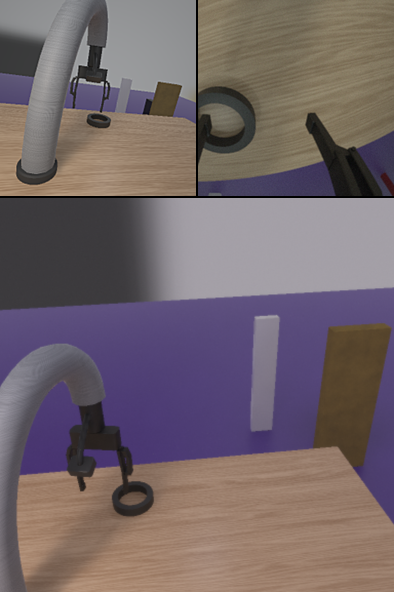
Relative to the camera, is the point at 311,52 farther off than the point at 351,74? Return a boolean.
False
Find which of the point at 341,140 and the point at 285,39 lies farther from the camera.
The point at 341,140.
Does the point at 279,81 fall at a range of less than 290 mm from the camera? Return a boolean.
True
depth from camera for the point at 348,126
283 mm.
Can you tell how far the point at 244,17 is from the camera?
165 mm.
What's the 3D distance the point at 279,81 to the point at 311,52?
60 mm.
